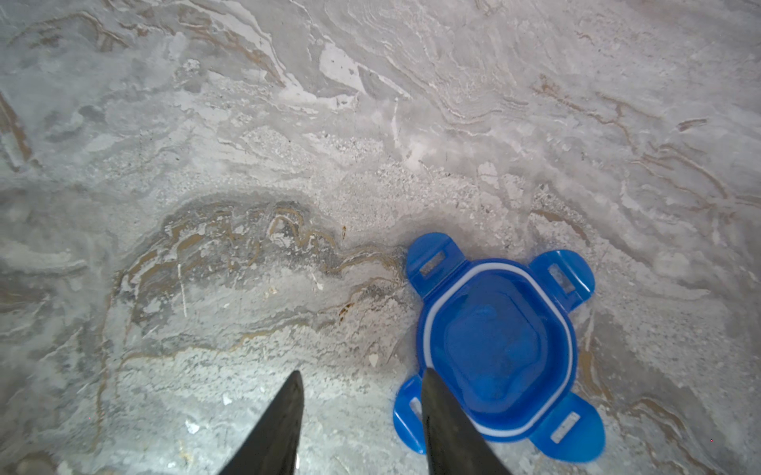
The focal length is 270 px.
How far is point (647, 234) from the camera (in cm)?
16.6
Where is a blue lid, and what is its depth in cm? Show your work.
Location: (495, 332)
Edges: (418, 330), (576, 351)
Apparent size = sqrt((576 - 418)**2 + (351 - 330)**2) = 159 px
True size ~ 8.7 cm
Distance = focal length * true size / apparent size = 270 * 8.7 / 159 = 14.8 cm
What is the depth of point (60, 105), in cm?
15.3
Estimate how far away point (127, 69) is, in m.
0.16
